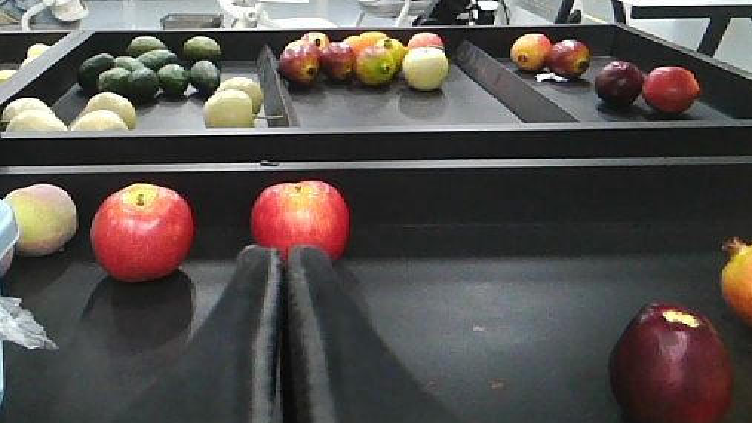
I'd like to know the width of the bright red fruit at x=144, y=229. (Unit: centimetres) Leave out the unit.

9.6

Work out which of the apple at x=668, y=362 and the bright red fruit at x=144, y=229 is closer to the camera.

apple

